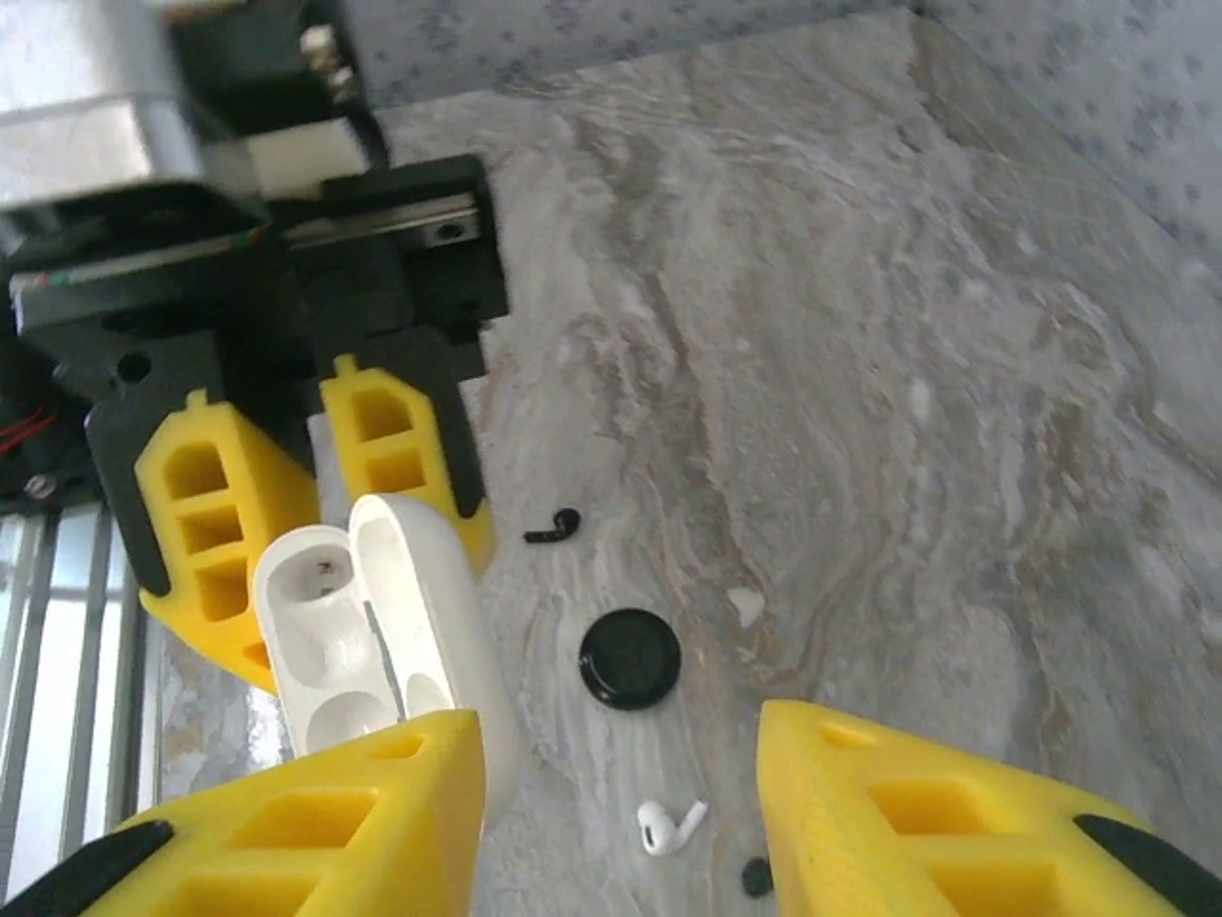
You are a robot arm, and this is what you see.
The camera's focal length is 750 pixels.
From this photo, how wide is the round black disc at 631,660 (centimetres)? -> 4.8 centimetres
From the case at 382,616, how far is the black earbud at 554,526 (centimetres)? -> 29.0 centimetres
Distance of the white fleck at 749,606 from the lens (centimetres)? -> 38.5 centimetres
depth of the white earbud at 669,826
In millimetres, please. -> 328 millimetres
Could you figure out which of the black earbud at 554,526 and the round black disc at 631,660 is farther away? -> The black earbud
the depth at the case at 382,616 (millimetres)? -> 124 millimetres
